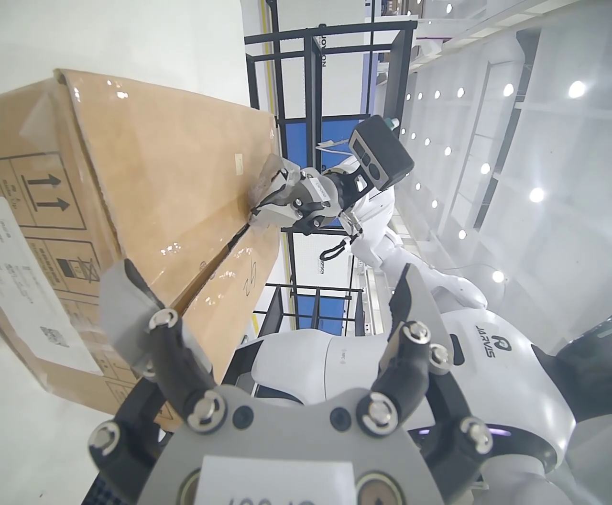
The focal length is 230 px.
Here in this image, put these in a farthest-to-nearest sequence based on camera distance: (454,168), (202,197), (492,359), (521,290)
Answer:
1. (454,168)
2. (521,290)
3. (492,359)
4. (202,197)

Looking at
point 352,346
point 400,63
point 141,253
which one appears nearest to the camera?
point 141,253

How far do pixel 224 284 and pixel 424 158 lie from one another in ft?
21.537

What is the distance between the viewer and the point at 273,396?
21.40 inches

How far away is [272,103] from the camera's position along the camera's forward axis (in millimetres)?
2620

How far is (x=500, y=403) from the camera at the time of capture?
13.21 inches

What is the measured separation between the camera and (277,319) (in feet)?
5.986

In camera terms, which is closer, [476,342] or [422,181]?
[476,342]

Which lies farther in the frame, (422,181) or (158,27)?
(422,181)

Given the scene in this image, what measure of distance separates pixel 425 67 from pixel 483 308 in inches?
264.81

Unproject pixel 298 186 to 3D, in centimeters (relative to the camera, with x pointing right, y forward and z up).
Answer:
(0.7, 27.8, 8.5)

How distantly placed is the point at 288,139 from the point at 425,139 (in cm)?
429.2

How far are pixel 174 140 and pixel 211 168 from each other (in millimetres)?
42

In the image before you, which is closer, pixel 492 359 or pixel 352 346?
pixel 492 359

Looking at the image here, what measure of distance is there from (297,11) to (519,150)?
12.636 ft

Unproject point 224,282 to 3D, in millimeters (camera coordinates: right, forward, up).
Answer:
(-60, 200, -23)

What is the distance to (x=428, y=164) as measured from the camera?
5.287m

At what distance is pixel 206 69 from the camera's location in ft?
1.363

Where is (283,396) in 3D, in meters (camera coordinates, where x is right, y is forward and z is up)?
(-0.022, 0.533, -0.331)

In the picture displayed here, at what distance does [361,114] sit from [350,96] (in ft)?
0.723

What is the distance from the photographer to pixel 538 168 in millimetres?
3136

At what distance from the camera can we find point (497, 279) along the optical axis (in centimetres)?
395.3

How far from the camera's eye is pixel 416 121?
17.654 feet
